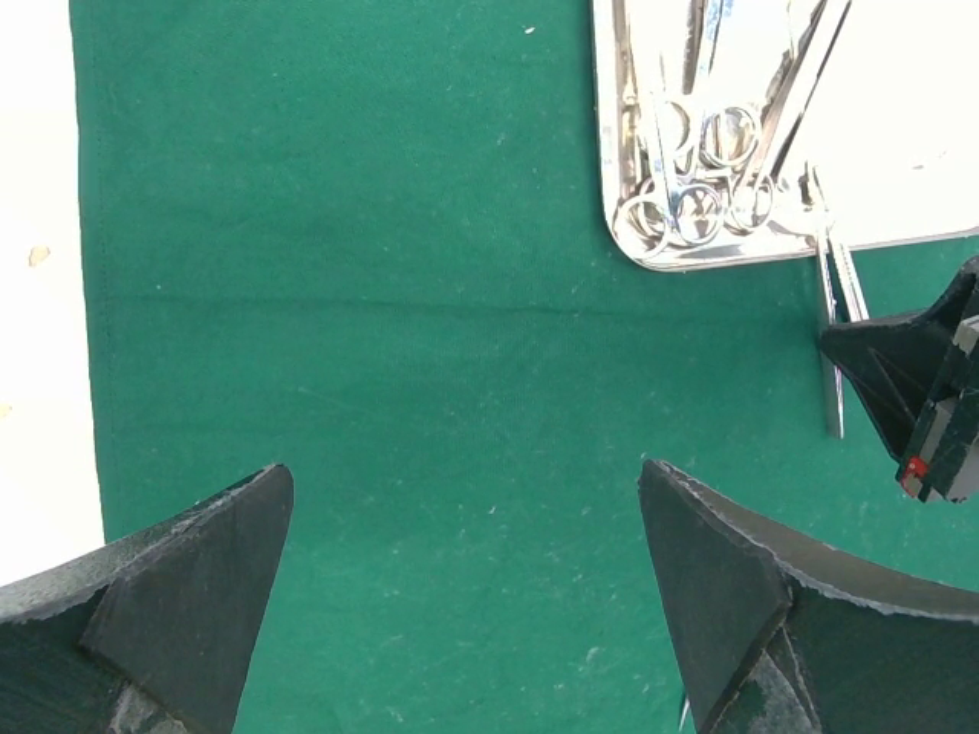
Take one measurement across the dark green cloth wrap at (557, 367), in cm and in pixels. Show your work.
Real size: about 34.3 cm
Edges: (91, 367), (819, 367)
Size in pixels = 819 - 91 = 728 px
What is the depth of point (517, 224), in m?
0.262
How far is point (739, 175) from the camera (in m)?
0.281
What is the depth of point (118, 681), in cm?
7.8
